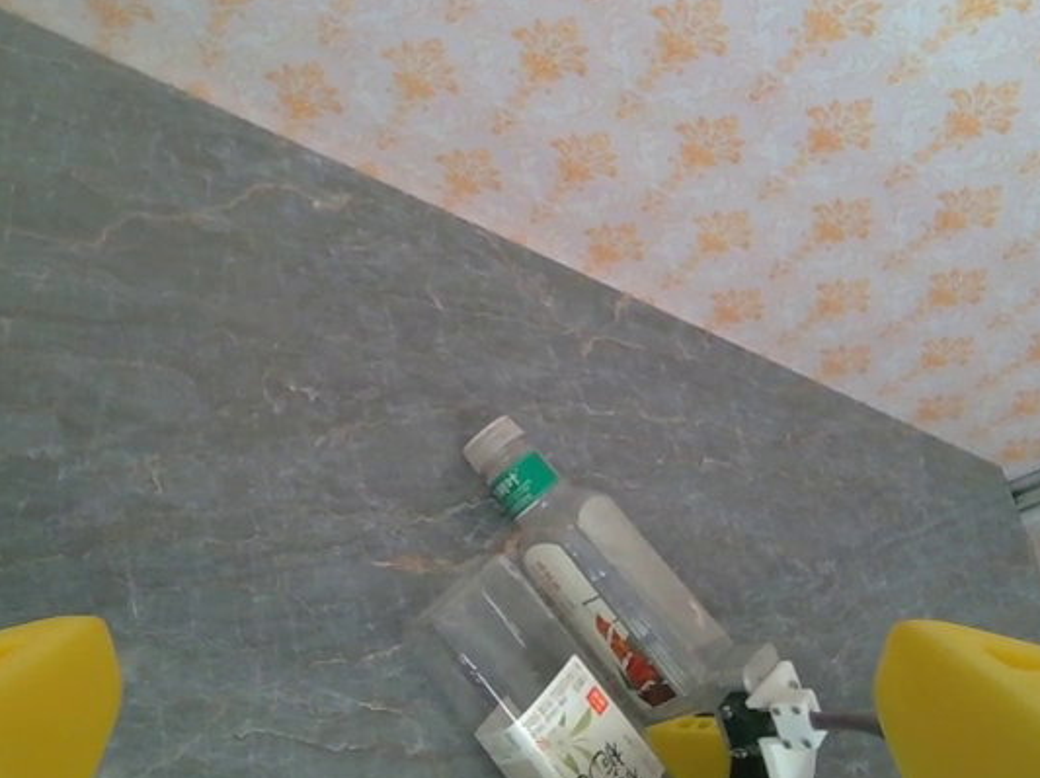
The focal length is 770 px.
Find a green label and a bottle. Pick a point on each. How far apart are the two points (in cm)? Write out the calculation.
Green label: pixel (523, 484), depth ≈ 48.5 cm
Bottle: pixel (627, 607), depth ≈ 45.3 cm
Difference across the image ≈ 9.1 cm
Depth difference = 48.5 - 45.3 = 3.2 cm
Distance = √(difference across the image² + depth difference²) = √(9.1² + 3.2²) = 9.6 cm
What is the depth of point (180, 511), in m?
0.41
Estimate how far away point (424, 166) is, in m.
0.62
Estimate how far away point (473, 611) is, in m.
0.47
